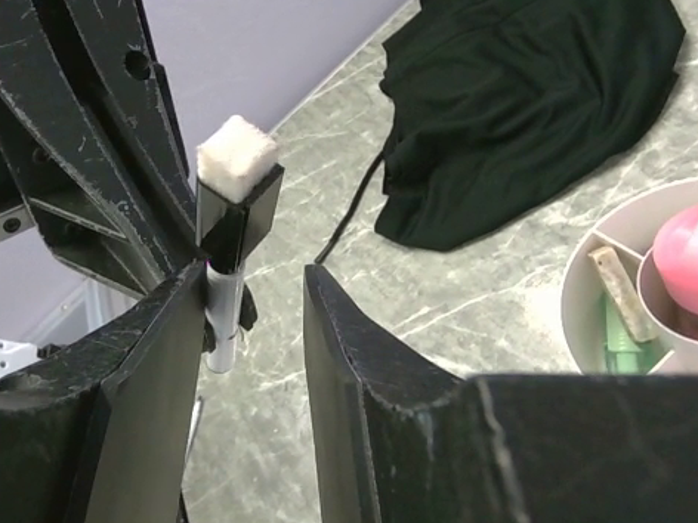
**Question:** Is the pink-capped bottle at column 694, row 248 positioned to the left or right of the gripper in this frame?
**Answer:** right

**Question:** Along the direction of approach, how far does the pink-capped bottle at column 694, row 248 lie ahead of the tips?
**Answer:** approximately 0.061 m

